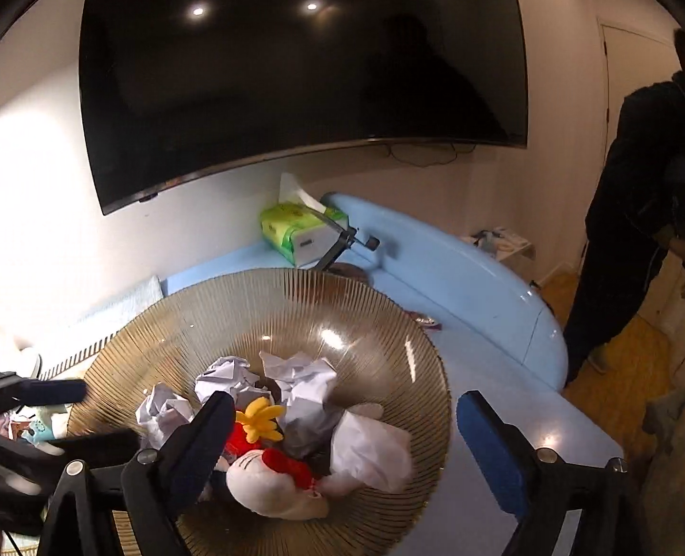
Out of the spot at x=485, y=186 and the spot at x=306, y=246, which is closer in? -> the spot at x=306, y=246
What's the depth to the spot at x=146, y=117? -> 0.244m
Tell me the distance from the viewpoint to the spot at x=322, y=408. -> 0.166m
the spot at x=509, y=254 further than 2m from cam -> no
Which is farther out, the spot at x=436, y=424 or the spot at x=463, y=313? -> the spot at x=463, y=313
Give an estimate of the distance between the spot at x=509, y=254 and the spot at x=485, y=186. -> 0.228m
